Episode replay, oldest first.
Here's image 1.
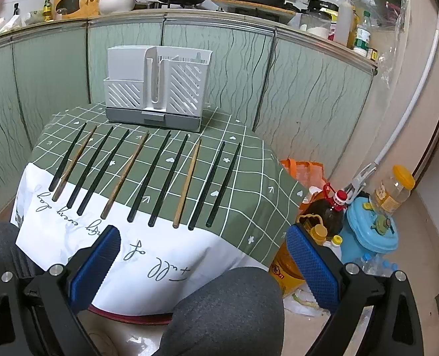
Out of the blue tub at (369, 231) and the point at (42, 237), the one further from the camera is the blue tub at (369, 231).
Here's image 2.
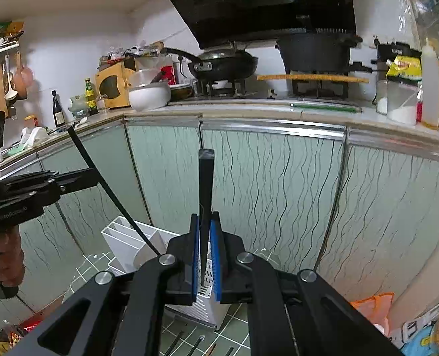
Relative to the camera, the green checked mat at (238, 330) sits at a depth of 13 inches.
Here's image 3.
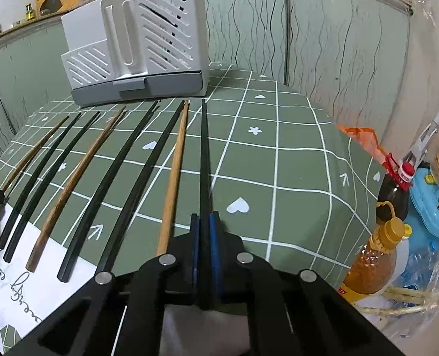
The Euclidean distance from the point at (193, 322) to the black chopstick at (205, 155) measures 5 inches.
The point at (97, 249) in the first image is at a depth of 3 inches.
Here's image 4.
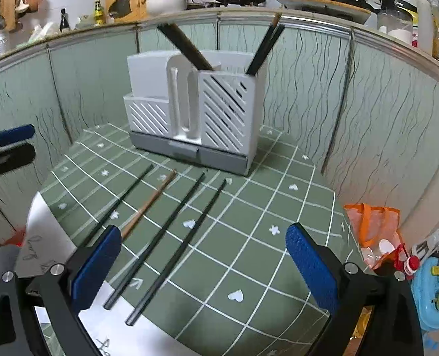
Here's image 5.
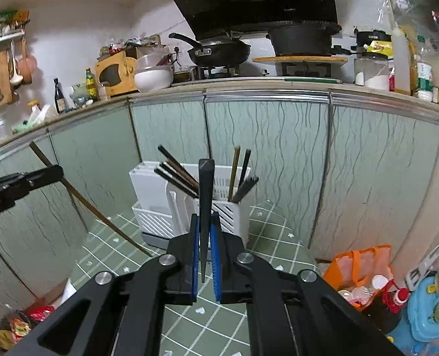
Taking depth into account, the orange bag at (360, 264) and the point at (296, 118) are 21 inches apart.
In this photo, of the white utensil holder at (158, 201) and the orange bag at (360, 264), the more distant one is the orange bag.
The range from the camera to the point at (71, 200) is 29 inches.
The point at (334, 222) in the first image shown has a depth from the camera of 24 inches.
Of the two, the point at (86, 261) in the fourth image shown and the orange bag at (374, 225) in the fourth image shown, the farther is the orange bag at (374, 225) in the fourth image shown.
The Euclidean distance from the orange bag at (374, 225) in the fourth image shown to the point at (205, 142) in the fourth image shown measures 23 inches.
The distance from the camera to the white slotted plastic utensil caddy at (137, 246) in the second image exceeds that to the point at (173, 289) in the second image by 9 inches.
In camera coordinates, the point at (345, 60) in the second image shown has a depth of 21 inches.
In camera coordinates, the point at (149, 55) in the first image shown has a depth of 14 inches.
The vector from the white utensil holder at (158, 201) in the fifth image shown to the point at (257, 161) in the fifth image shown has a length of 17 inches.
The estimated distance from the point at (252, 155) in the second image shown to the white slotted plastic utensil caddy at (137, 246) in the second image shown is 16 inches.
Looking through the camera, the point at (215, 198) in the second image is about 30 inches away.
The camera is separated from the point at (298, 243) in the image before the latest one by 4 inches.
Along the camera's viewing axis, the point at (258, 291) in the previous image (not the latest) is 8 inches out.
